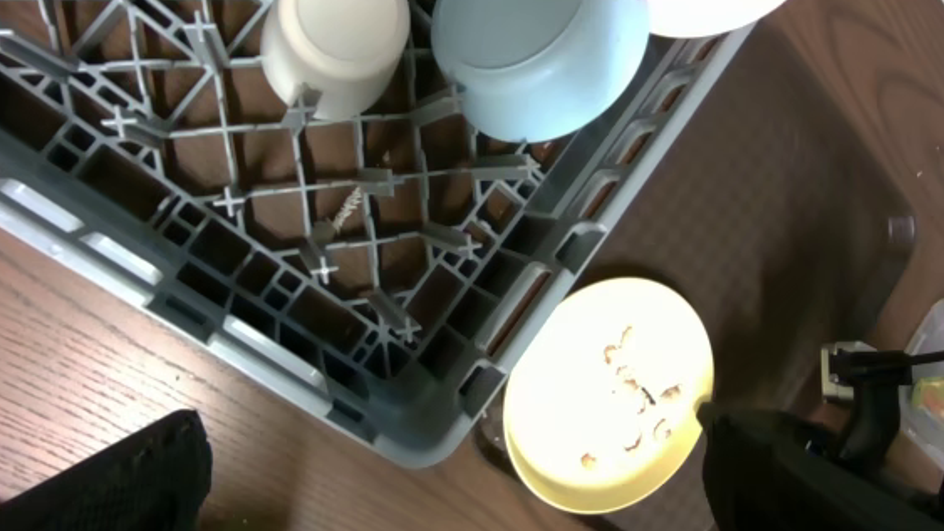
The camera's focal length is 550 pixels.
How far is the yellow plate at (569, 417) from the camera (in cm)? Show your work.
Real span ≈ 18.8 cm
Opposite edges: (543, 498), (679, 295)
Apparent span = √((679 - 543)² + (498 - 295)²) = 244 px
Distance from the camera = focal length × real span / apparent span = 550 × 18.8 / 244 = 42.4 cm
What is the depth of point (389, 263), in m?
0.359
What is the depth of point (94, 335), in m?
0.315
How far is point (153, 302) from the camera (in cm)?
23.2
